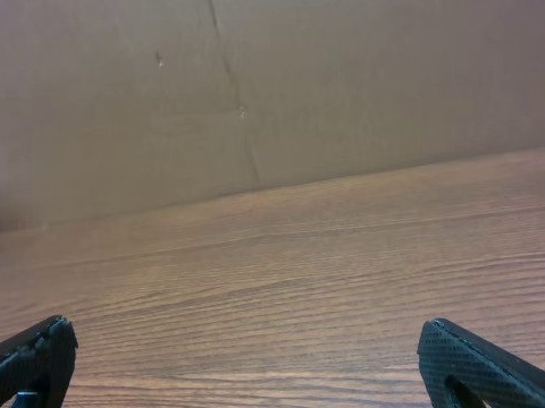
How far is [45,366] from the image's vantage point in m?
0.079

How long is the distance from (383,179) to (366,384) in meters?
0.367

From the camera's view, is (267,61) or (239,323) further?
(267,61)

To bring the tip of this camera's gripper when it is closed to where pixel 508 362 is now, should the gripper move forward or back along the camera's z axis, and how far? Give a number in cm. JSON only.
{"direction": "back", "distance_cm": 2.4}

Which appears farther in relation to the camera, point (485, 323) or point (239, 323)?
point (239, 323)

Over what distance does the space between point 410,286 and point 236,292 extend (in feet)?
0.589

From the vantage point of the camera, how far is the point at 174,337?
364mm

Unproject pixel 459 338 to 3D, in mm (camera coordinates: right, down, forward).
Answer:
(40, 29, 82)

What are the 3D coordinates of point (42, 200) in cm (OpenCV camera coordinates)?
(-45.3, -0.8, 69.2)

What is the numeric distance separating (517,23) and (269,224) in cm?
42.7

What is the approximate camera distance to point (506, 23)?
1.668 feet

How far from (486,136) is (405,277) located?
13.05 inches

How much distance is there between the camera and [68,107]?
0.594 metres

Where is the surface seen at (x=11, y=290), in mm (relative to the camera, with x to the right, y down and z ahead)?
(-383, 128, 511)

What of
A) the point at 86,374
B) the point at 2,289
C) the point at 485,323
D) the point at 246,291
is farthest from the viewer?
the point at 2,289

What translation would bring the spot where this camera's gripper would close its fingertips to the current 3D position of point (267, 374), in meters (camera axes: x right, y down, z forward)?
(0.002, 0.107, 0.210)

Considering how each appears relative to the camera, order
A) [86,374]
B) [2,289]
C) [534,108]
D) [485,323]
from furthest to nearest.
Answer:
[534,108] > [2,289] > [86,374] > [485,323]

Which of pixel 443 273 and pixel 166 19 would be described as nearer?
pixel 443 273

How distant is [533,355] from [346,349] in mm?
131

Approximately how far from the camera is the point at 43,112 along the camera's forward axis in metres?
0.601

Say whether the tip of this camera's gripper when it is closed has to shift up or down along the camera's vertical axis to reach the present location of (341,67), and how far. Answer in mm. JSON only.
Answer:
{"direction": "up", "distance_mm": 235}

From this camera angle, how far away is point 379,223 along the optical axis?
47.5 centimetres

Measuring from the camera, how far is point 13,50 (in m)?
0.551

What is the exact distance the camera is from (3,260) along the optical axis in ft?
2.000

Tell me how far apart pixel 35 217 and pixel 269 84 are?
1.780 feet

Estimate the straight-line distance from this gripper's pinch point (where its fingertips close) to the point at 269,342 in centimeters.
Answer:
25.8

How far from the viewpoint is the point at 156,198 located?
0.674 meters
